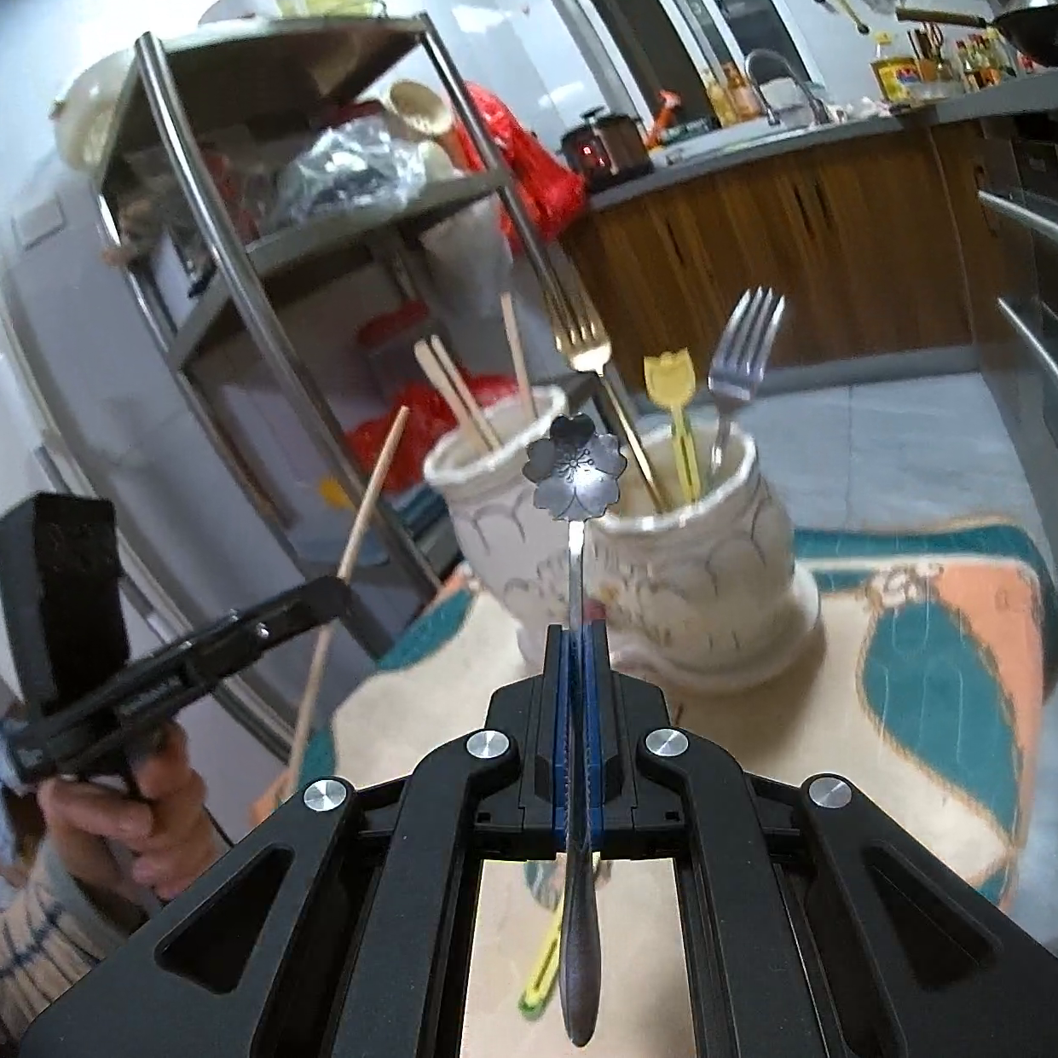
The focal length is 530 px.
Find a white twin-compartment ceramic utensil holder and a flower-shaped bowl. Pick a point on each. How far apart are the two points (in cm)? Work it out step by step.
White twin-compartment ceramic utensil holder: pixel (662, 581), depth ≈ 21.4 cm
Flower-shaped bowl: pixel (575, 466), depth ≈ 14.0 cm
Gap across the image ≈ 5.4 cm
Depth gap = 21.4 - 14.0 = 7.4 cm
Total distance = √(gap across the image² + depth gap²) = √(5.4² + 7.4²) = 9.2 cm
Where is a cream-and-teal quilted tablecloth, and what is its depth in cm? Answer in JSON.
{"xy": [945, 631], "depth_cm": 21.7}
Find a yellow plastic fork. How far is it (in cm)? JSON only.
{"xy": [542, 963], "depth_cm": 16.3}
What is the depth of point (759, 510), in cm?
21.1
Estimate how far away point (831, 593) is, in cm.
27.7
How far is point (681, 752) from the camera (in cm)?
7.7
